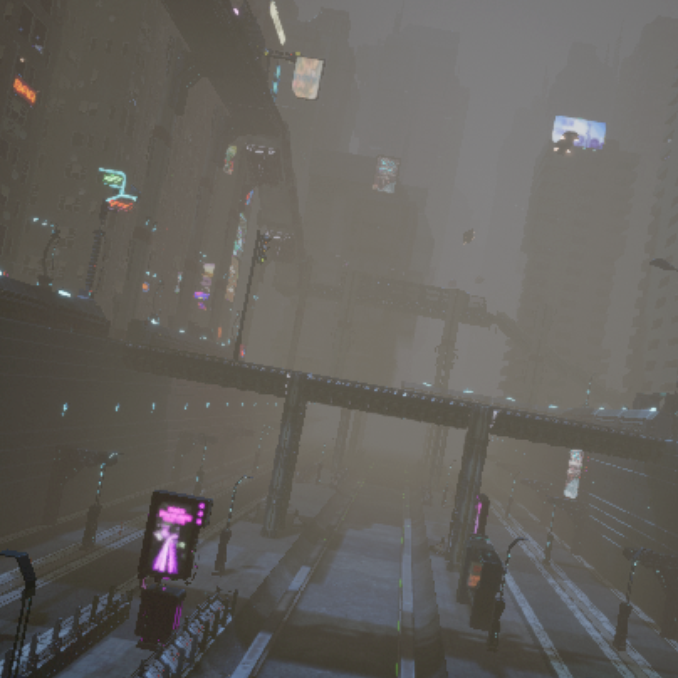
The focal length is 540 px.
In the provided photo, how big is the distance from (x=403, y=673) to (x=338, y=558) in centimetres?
1762

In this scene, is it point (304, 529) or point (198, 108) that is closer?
point (304, 529)

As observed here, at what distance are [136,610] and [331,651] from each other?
909 centimetres

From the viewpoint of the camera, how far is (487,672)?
73.1 ft

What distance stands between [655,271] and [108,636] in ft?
264

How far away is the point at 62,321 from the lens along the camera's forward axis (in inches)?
1382

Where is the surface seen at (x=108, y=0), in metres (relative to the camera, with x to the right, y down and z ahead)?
(-20.72, -30.75, 55.33)

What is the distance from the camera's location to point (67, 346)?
115 ft

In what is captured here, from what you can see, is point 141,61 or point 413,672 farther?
point 141,61

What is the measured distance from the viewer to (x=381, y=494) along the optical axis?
6873 cm

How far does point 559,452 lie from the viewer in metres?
58.7

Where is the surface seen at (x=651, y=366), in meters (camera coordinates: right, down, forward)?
(43.85, 3.99, 70.34)

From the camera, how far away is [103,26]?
55.1 m

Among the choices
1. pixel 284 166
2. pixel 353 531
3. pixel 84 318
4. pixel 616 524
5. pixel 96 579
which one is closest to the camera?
pixel 96 579

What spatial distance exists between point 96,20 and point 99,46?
7.91 ft

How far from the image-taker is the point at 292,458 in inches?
1617

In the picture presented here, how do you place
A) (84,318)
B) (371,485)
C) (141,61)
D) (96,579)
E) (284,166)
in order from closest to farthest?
(96,579), (84,318), (141,61), (284,166), (371,485)

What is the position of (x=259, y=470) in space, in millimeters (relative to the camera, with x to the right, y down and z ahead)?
(-9344, 16328, 65671)

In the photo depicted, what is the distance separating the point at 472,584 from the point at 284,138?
5326 centimetres

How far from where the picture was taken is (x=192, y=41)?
49.5 metres

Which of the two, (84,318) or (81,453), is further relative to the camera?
(84,318)

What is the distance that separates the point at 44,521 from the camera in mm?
34354

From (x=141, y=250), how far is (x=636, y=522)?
46349 mm
